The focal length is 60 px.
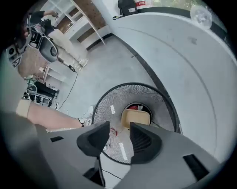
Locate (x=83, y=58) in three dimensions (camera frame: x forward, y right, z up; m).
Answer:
(0.869, -0.689, 0.705)

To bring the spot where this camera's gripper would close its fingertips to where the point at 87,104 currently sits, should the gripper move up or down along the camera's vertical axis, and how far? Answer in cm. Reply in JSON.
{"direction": "down", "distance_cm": 5.5}

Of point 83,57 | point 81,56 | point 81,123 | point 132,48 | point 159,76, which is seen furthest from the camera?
point 83,57

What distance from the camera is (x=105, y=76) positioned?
593 mm

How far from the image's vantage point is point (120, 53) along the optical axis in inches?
25.15

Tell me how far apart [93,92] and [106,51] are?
0.76 meters

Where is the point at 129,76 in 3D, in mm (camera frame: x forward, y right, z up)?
(479, 93, 160)

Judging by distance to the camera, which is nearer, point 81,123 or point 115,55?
point 81,123

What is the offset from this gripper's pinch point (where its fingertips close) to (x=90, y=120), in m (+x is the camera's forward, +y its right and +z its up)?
(0.298, -0.229, -0.164)

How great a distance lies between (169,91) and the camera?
8.87 inches

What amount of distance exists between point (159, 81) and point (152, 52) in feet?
0.58

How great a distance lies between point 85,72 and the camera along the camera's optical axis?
827mm

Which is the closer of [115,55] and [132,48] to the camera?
[132,48]

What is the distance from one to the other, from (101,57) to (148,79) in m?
0.79

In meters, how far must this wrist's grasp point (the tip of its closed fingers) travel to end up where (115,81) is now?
0.45

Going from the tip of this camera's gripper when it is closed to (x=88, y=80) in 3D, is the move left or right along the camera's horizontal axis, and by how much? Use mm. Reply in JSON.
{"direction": "left", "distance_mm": 411}

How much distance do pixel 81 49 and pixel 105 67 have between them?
123.5 centimetres

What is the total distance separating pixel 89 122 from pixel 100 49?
4.287 ft

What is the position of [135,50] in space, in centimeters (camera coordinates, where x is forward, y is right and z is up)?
(42.3, 15.4, 40.3)

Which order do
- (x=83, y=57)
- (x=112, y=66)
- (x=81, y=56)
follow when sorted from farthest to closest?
(x=83, y=57)
(x=81, y=56)
(x=112, y=66)

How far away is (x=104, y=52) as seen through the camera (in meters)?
0.82

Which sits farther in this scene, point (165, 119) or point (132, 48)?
point (132, 48)

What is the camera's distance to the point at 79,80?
0.81 metres

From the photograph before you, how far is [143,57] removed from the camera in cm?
34.8

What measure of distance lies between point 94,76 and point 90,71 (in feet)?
0.59

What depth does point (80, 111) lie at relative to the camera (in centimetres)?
58.7

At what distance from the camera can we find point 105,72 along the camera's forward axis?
61.6cm
